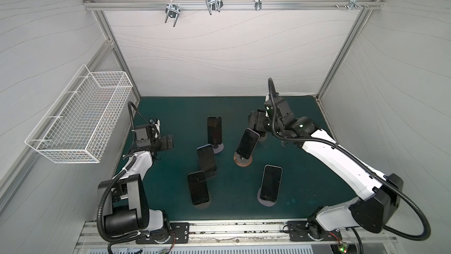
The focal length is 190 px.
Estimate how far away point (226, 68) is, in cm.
112.0
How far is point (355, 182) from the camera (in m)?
0.45
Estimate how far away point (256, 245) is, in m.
0.73
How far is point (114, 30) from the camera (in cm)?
93.2
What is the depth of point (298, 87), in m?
1.23
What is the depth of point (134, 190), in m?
0.45
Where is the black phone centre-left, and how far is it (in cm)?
(206, 156), 82.2 cm
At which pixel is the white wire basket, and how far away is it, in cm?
(81, 123), 70.4 cm
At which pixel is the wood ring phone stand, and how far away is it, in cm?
(240, 161), 95.0 cm
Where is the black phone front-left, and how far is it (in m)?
(197, 182), 0.750 m
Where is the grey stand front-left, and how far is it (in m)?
(202, 206), 0.807 m
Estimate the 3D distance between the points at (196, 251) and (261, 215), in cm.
29.0
